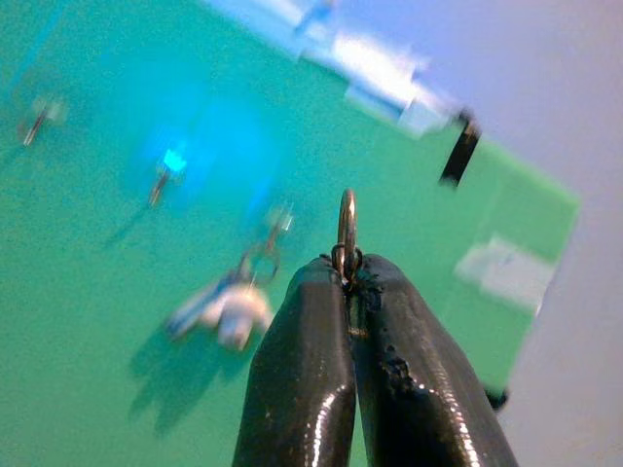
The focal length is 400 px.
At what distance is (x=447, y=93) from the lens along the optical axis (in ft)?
1.090

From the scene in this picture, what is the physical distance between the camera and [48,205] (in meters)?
0.268

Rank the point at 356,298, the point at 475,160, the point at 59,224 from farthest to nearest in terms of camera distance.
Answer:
the point at 475,160, the point at 59,224, the point at 356,298

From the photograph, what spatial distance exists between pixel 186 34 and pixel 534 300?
0.353 meters

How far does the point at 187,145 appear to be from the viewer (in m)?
0.288

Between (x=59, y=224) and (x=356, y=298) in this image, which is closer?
(x=356, y=298)

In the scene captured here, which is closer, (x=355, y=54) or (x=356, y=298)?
(x=356, y=298)

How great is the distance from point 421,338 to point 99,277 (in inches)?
10.45

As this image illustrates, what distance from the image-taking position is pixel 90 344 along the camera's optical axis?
26.8 centimetres

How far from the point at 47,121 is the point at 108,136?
41 millimetres

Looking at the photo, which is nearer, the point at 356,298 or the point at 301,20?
the point at 356,298

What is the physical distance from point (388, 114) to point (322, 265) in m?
0.254

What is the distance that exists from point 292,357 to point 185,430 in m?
0.262

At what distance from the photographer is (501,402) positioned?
32.3 cm

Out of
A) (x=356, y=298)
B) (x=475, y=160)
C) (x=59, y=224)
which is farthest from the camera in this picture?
(x=475, y=160)

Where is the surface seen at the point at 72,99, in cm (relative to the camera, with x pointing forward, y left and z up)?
(27.7, 17.0, 9.1)

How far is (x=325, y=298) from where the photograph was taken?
0.238 ft

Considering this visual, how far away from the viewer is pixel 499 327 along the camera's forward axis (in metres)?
0.326

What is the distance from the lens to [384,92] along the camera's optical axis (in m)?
0.315

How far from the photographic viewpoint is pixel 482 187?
1.072 ft

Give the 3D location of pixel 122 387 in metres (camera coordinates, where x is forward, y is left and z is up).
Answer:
(0.270, 0.131, -0.110)

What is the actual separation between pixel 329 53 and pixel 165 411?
0.292 meters

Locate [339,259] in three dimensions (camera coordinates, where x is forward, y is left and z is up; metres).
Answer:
(0.093, -0.006, -0.007)
